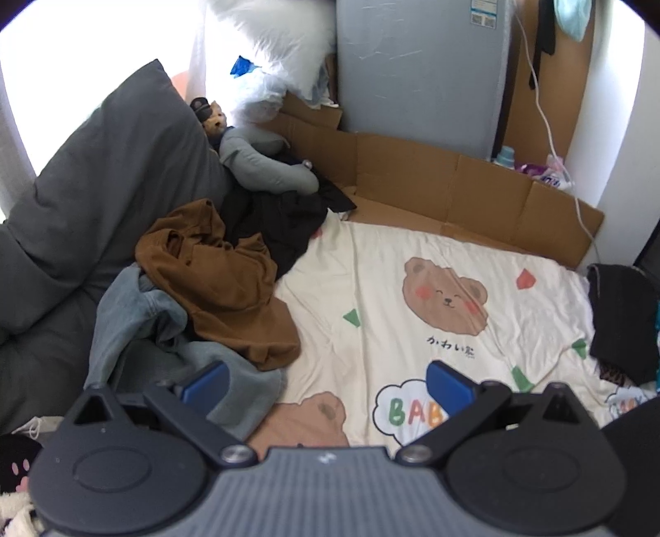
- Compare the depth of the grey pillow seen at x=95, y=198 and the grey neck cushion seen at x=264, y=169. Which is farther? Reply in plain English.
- Ranking the grey pillow seen at x=95, y=198 and the grey neck cushion seen at x=264, y=169 by depth, the farther comes out as the grey neck cushion.
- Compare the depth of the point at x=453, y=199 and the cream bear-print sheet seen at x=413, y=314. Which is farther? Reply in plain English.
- Ranking the point at x=453, y=199 and the cream bear-print sheet seen at x=413, y=314 by depth, the farther comes out as the point at x=453, y=199.
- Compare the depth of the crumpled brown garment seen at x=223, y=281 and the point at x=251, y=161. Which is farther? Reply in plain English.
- Ranking the crumpled brown garment seen at x=223, y=281 and the point at x=251, y=161 by depth, the farther comes out as the point at x=251, y=161.
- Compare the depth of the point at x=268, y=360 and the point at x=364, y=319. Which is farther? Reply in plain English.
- Ranking the point at x=268, y=360 and the point at x=364, y=319 by depth, the farther comes out as the point at x=364, y=319.
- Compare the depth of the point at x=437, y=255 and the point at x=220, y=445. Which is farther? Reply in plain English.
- Ranking the point at x=437, y=255 and the point at x=220, y=445 by depth, the farther comes out as the point at x=437, y=255.
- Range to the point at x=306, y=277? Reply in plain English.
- The camera depth at the point at x=306, y=277 is 66.8 cm.
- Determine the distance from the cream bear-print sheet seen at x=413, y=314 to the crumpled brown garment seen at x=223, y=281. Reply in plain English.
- Taking depth into account, the cream bear-print sheet seen at x=413, y=314 and the crumpled brown garment seen at x=223, y=281 are 37.6 cm apart.
